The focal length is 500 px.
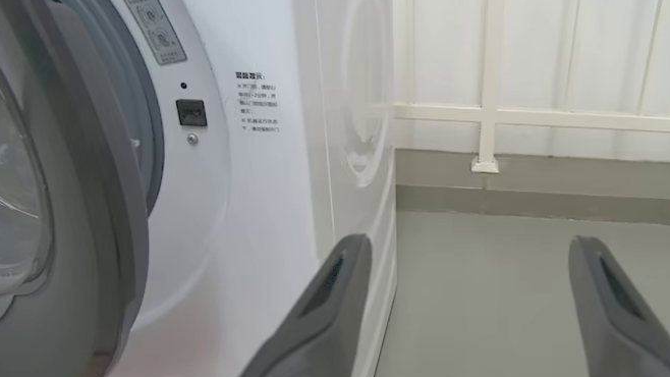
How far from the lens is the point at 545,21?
1.101 metres

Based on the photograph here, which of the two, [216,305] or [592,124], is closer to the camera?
[216,305]

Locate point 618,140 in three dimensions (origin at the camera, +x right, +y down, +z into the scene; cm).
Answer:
(74.2, -12.7, 120.4)

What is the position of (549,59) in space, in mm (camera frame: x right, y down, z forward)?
(514, -316, 1136)

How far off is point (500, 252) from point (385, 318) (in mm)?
327

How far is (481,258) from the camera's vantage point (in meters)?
0.973

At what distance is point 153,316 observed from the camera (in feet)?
1.675

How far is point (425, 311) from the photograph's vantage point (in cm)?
85.7

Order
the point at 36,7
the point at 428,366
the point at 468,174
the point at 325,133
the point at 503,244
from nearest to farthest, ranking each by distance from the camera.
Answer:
the point at 36,7
the point at 325,133
the point at 428,366
the point at 503,244
the point at 468,174

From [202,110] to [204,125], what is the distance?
0.041 ft

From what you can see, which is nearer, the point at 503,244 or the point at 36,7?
the point at 36,7

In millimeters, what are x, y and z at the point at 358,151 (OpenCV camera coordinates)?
(25, -41, 551)

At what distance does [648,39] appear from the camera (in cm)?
105.3

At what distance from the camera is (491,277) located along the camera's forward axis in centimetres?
91.8

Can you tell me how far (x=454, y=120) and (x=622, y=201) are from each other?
441 millimetres

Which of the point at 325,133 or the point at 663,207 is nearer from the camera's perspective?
the point at 325,133

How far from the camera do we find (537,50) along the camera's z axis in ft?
3.718

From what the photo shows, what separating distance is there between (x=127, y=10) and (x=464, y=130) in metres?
0.965

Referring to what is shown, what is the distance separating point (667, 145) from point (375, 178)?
988 millimetres

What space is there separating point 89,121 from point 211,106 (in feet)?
0.382

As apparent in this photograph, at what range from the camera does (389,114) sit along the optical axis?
0.705 m

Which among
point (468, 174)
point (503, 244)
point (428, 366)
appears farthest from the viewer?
point (468, 174)

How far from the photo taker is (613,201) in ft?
3.514
